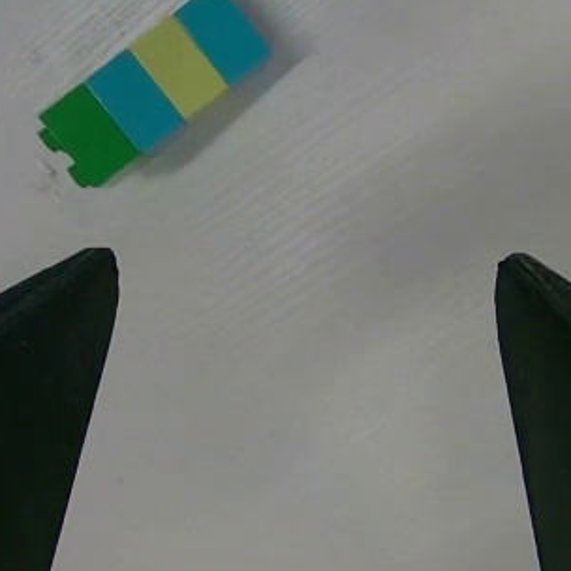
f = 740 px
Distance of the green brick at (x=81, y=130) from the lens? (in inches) 9.7 in.
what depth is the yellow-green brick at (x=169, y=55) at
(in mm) 250 mm.
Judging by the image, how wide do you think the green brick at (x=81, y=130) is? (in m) 0.018 m.
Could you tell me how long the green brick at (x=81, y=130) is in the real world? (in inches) 1.2 in.
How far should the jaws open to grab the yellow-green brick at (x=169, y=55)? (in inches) 0.7 in.
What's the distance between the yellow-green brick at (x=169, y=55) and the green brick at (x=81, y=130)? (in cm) 3.9 cm.
